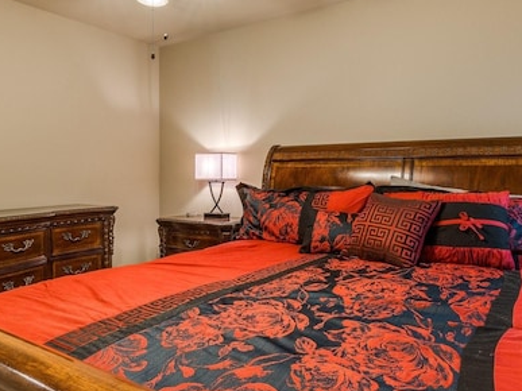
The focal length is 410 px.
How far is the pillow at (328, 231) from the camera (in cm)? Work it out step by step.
Endpoints: (302, 251), (356, 216)
True size ≈ 34.9 cm
Size in pixels = √((356 - 302)² + (251 - 216)²) = 64 px
Distance from the camera = focal length × true size / size in pixels = 410 × 34.9 / 64 = 223.6 cm
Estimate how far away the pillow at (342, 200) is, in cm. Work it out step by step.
Endpoints: (311, 202), (372, 192)
True size ≈ 37.4 cm
Size in pixels = √((372 - 311)² + (202 - 192)²) = 62 px
Distance from the camera = focal length × true size / size in pixels = 410 × 37.4 / 62 = 247.3 cm
